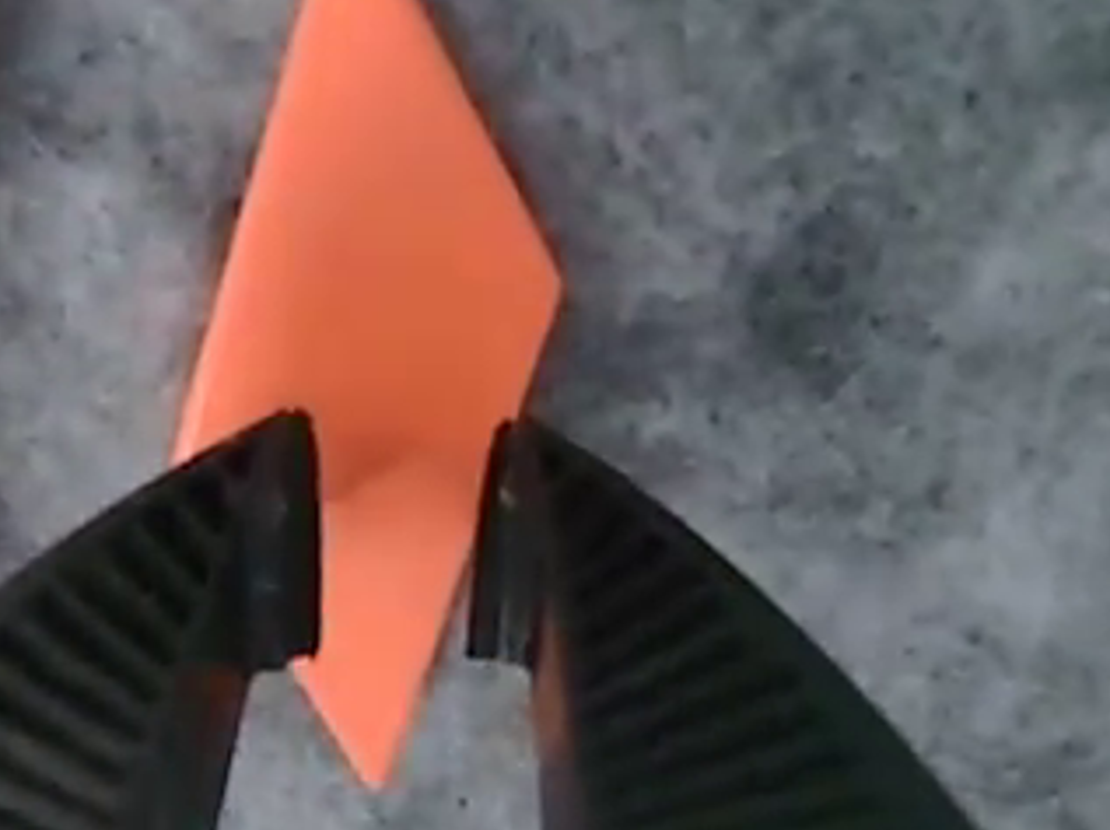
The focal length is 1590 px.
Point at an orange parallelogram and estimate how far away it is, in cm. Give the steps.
Position in the image: (376, 222)
Edges: (214, 292), (530, 385)
Span in pixels = √((530 - 214)² + (385 - 292)²) = 329 px
Actual span ≈ 2.7 cm
Distance = focal length · actual span / span in pixels = 1590 · 2.7 / 329 = 13.0 cm
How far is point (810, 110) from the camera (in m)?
0.13
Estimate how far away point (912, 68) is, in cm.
12.7
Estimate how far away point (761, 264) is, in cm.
13.2
